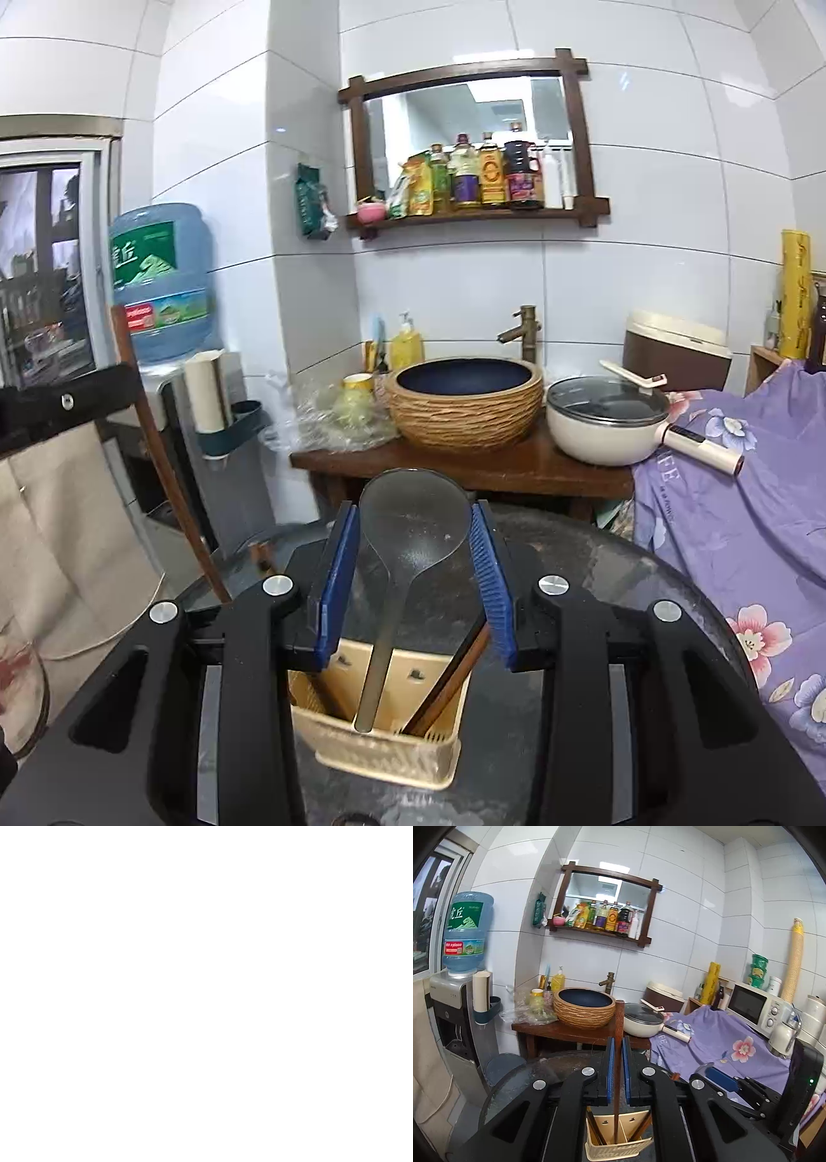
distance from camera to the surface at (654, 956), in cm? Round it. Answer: 120
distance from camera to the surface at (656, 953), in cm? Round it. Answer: 119
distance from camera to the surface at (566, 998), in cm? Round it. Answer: 99
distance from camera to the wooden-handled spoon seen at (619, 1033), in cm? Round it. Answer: 13
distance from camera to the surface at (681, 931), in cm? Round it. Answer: 116
